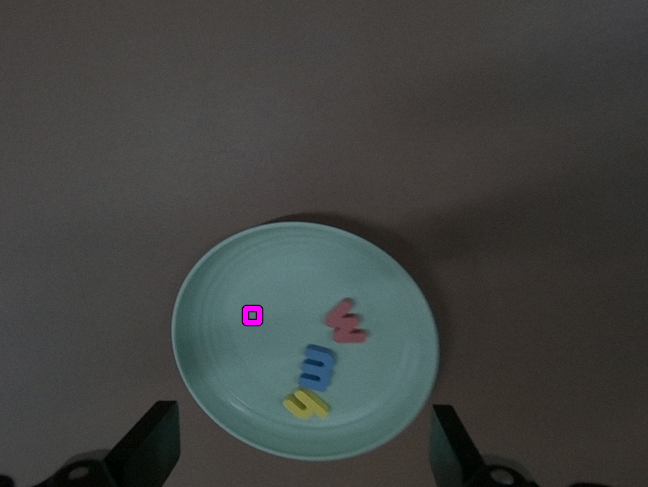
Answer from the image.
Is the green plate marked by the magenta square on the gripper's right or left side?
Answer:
left
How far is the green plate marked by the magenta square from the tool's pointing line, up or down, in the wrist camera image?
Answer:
up: 0.7 cm
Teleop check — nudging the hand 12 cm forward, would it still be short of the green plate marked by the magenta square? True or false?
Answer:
true
